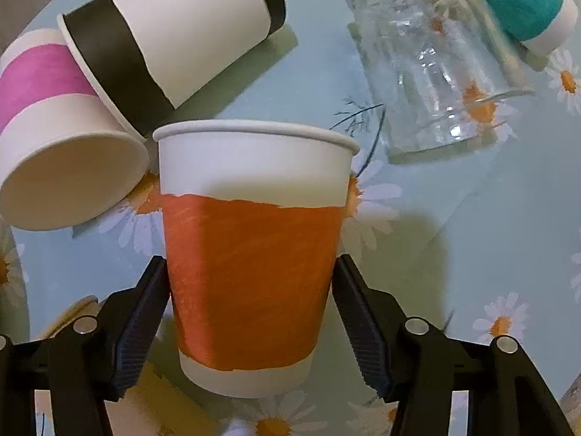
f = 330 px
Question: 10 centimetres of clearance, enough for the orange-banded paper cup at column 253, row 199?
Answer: yes

